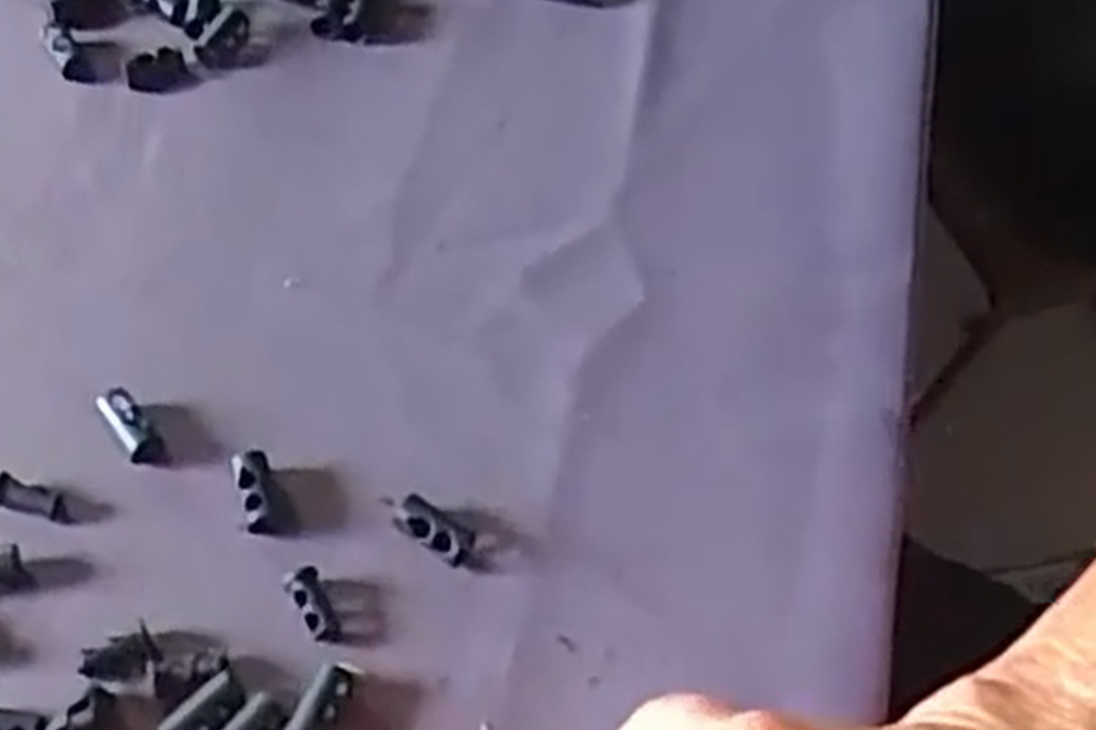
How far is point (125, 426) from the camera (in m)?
0.334
